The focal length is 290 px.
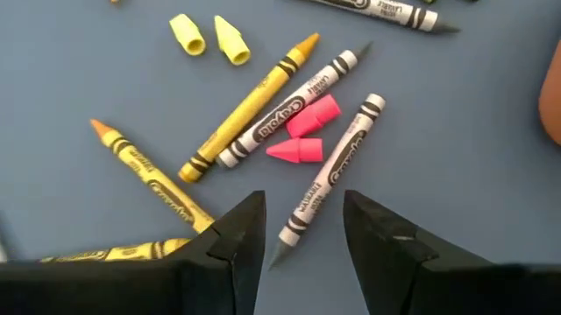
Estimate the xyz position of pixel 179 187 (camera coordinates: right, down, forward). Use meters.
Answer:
(-0.048, 0.014, 0.135)

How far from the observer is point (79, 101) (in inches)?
5.68

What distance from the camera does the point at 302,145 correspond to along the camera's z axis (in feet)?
0.417

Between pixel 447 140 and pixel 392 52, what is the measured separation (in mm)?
48

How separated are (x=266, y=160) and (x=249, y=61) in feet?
0.162

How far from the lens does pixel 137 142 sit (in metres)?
0.140

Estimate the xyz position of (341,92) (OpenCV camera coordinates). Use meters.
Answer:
(0.029, -0.031, 0.135)

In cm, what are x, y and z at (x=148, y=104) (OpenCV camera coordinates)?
(-6.6, -2.6, 14.1)

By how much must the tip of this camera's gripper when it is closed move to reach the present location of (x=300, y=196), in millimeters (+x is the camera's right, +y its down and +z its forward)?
(-1, -1, 22)

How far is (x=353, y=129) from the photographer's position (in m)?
0.128

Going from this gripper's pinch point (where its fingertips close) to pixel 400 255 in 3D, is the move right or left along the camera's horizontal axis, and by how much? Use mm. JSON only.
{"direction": "right", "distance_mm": 17}

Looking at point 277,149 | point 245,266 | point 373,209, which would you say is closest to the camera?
point 245,266

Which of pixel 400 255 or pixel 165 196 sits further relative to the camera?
pixel 165 196

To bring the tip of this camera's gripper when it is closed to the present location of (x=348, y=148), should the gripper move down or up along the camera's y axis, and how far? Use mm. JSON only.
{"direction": "up", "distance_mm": 23}

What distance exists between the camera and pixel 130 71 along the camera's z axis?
14.4 cm

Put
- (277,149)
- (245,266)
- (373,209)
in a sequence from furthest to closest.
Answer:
(277,149)
(373,209)
(245,266)

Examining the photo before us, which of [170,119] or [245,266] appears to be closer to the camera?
[245,266]

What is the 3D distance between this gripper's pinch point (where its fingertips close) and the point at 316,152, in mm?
28

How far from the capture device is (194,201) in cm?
13.4

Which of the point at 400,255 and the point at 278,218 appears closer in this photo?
the point at 400,255

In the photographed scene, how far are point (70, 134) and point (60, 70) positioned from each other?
0.114 feet

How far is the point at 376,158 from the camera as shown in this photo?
0.429 feet

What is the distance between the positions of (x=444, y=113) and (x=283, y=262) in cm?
10.0

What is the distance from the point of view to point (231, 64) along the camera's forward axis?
5.52 inches

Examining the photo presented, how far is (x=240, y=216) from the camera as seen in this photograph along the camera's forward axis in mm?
80

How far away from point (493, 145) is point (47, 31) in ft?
0.749

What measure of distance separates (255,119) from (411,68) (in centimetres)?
7.8
